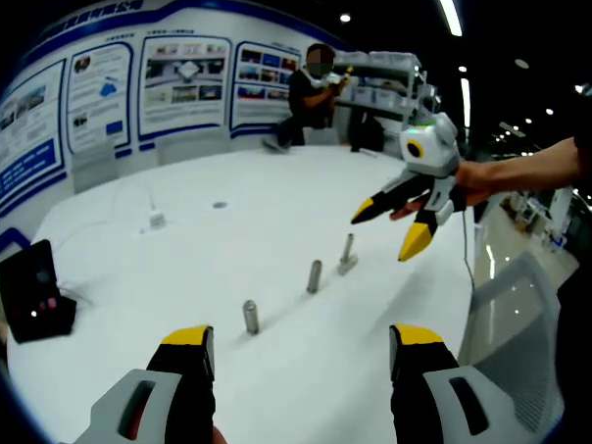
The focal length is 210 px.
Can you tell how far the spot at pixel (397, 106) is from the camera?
Roughly 2077mm from the viewpoint.
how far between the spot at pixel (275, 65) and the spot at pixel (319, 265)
Just about 2655mm.
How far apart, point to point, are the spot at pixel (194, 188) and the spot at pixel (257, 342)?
Roughly 532mm.
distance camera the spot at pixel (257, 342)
It's about 219mm away.
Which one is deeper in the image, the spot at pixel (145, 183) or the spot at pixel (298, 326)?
The spot at pixel (145, 183) is further away.
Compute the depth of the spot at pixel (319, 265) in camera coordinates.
Roughly 273mm from the viewpoint.
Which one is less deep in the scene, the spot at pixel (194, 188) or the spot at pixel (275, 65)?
Going with the spot at pixel (194, 188).
